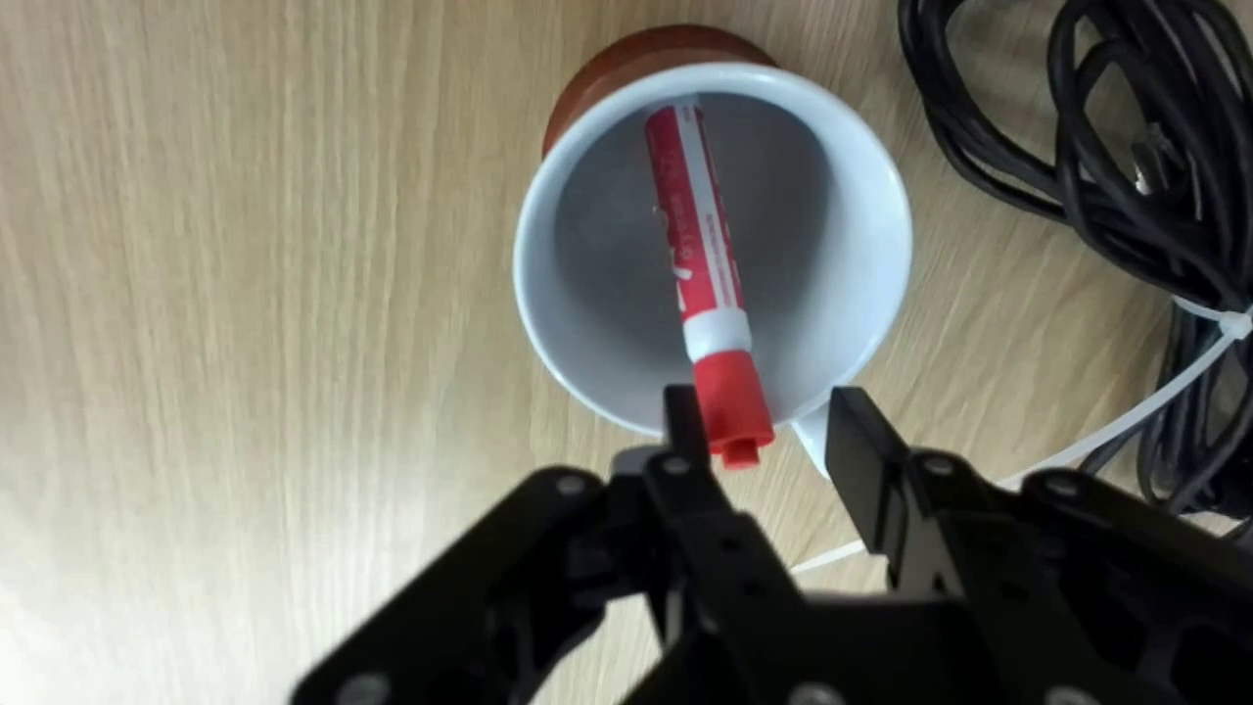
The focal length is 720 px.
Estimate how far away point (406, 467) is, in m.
0.308
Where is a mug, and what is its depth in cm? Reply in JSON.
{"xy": [886, 244], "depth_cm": 16.5}
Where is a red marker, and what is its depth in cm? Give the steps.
Pixel: (715, 244)
Edges: (677, 292), (738, 279)
Span in pixels = √((738 - 677)² + (292 - 279)²) = 62 px
Actual span ≈ 1.6 cm
Distance = focal length × actual span / span in pixels = 720 × 1.6 / 62 = 18.6 cm
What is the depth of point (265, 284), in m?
0.265
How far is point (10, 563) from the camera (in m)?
0.326
